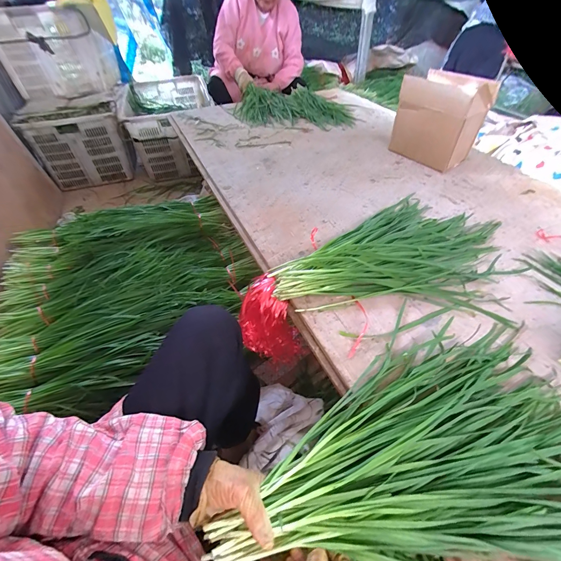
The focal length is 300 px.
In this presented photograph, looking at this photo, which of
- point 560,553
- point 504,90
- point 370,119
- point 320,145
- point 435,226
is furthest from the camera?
point 504,90

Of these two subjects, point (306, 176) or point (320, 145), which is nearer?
point (306, 176)

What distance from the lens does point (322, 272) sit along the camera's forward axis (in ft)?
1.922

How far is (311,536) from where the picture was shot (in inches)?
12.54

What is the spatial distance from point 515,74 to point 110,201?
2719 mm

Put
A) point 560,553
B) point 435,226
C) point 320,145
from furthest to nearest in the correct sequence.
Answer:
point 320,145
point 435,226
point 560,553

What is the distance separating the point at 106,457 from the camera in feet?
1.065

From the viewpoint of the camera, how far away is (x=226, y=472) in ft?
1.120

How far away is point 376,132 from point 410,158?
10.92 inches

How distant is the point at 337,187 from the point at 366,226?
0.244 metres

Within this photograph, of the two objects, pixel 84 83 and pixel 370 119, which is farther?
pixel 84 83

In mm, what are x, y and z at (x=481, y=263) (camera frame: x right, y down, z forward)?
(433, -36, 649)

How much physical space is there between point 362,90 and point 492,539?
2443mm

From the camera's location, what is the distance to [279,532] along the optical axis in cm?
31.7

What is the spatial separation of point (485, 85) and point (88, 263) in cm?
126.3

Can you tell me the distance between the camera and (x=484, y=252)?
26.56 inches

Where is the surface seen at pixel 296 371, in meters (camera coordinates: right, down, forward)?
(0.047, 0.271, 0.891)

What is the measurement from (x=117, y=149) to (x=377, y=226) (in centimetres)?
150.3

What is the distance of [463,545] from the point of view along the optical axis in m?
0.318

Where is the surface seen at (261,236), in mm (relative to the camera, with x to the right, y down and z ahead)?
(-47, -108, 736)

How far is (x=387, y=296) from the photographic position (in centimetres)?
58.3

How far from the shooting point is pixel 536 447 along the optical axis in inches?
15.18
